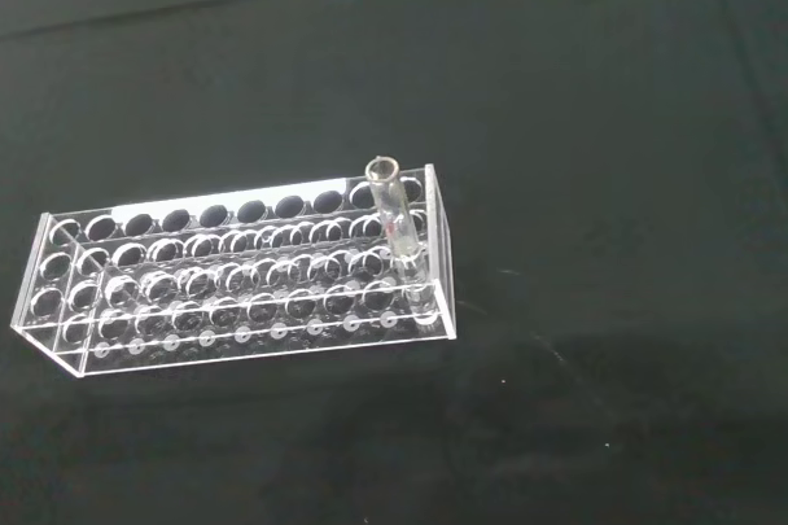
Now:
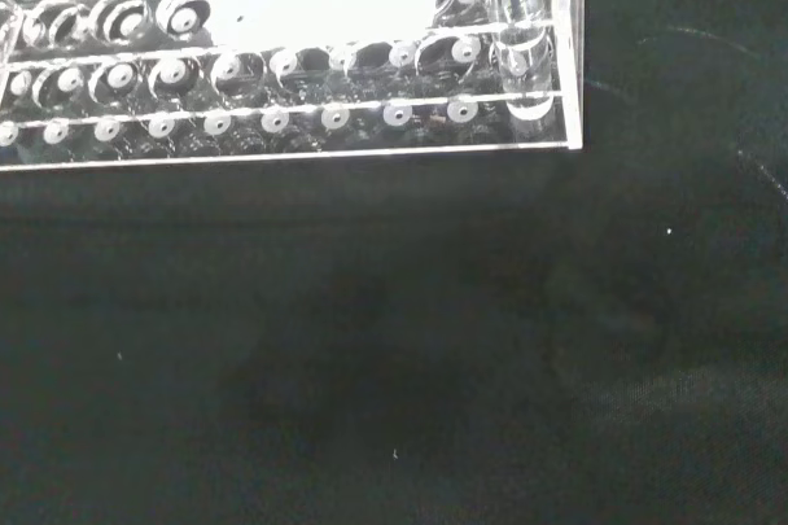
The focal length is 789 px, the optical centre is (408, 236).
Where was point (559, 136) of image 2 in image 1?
[443, 333]
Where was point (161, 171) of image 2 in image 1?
[208, 367]
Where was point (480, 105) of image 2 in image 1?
[398, 319]
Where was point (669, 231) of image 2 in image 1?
[503, 381]
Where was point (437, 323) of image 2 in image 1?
[383, 444]
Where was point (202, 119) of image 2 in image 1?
[233, 336]
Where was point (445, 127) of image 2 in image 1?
[379, 330]
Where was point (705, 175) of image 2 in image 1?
[521, 350]
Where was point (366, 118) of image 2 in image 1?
[334, 328]
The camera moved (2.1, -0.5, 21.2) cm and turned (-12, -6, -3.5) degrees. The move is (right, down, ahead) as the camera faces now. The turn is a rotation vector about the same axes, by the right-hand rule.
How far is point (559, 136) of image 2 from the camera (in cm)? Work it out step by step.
Same point in image 1: (443, 333)
Lens distortion: small
With the camera's turn undone = (443, 333) rotated by (12, 6, 3.5) degrees = (525, 172)
Parallax in y = 172 - 136 = 36 px
Pixels from centre = 172 - 236 = -64 px
Depth = (focal length * move down - pixels from centre * move ahead) / parallax = (789 * (-0.5) - (-64) * 21.2) / 36 = (-394.5 - (-1356.8)) / 36 = 962.3 / 36 = 26.7 cm
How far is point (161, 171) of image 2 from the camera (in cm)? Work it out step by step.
Same point in image 1: (208, 367)
Lens distortion: small
With the camera's turn undone = (208, 367) rotated by (12, 6, 3.5) degrees = (294, 190)
Parallax in x = 294 - 161 = 133 px
Pixels from centre = 294 - 408 = -114 px
Depth = (focal length * move right - pixels from centre * move ahead) / parallax = (789 * 2.1 - (-114) * 21.2) / 133 = (1656.9 - (-2416.8)) / 133 = 4073.7 / 133 = 30.6 cm
